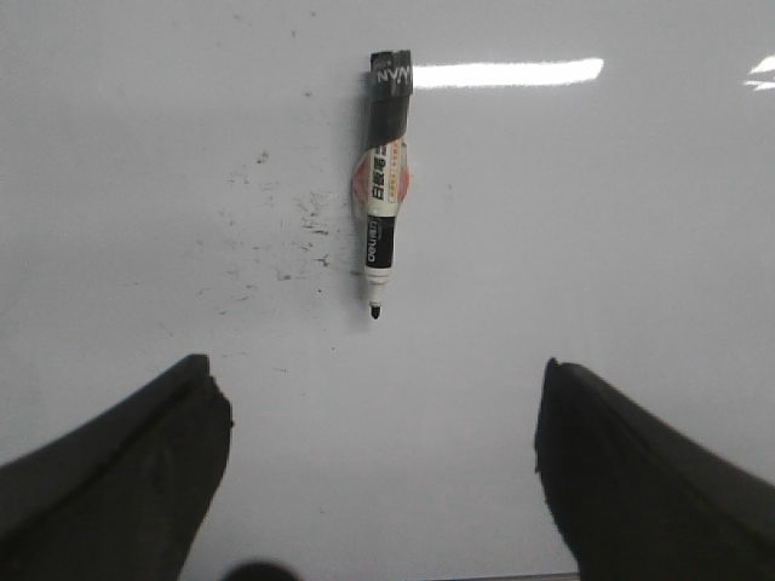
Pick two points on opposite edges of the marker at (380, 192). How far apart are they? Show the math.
True size ≈ 13.8 cm
Endpoints: (374, 317), (387, 53)
Apparent size = √((387 − 374)² + (317 − 53)²) = 264 px
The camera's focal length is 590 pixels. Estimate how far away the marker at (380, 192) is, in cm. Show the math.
Distance from the camera = focal length × true size / apparent size = 590 × 13.8 / 264 = 30.8 cm
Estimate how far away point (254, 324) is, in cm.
34.0
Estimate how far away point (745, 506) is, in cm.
6.7
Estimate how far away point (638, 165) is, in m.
0.33
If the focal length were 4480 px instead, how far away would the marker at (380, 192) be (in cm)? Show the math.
Distance from the camera = focal length × true size / apparent size = 4480 × 13.8 / 264 = 234.2 cm
